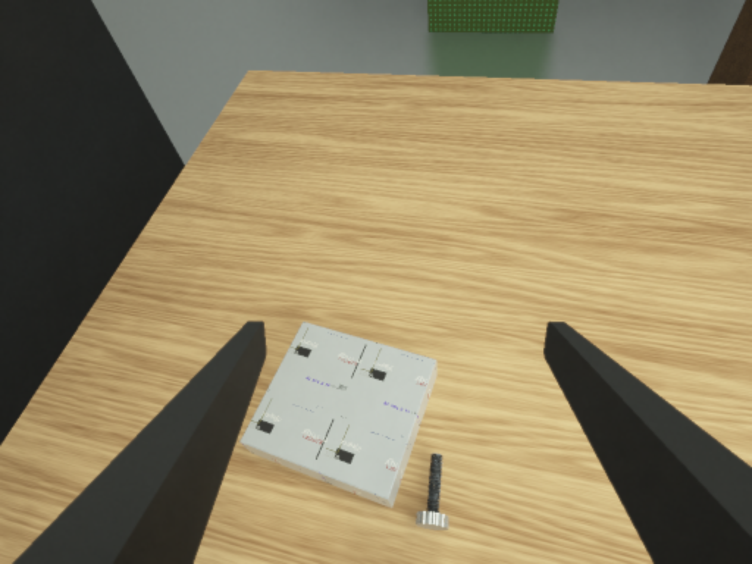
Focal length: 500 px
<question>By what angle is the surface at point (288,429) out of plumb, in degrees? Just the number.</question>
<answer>90</answer>
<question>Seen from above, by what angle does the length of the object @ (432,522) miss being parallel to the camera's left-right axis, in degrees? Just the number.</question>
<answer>82</answer>
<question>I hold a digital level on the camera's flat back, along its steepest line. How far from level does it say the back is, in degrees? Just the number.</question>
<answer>36</answer>
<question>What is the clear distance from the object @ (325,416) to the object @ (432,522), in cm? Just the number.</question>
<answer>1.4</answer>
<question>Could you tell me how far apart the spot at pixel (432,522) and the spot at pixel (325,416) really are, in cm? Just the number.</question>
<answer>9.1</answer>
